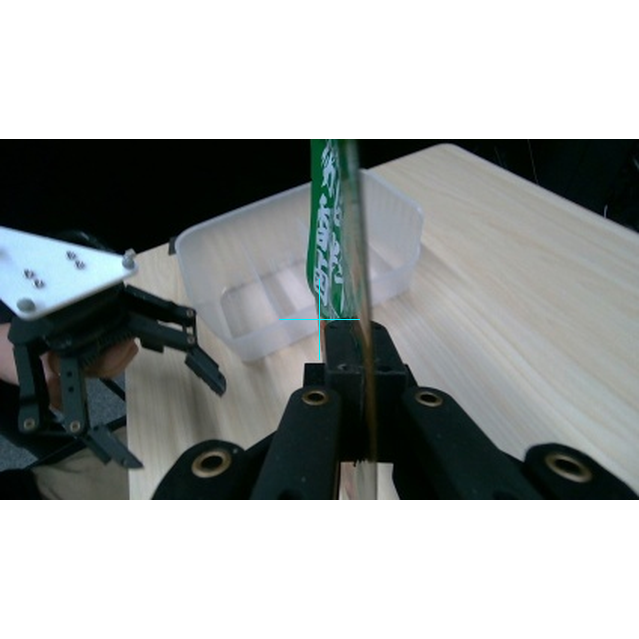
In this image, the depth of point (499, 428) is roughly 27 cm.
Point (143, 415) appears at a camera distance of 33 cm.
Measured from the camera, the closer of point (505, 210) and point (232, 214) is point (232, 214).
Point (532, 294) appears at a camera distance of 35 cm.
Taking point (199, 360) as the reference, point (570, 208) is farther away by 19 cm.
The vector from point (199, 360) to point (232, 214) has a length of 19 cm.
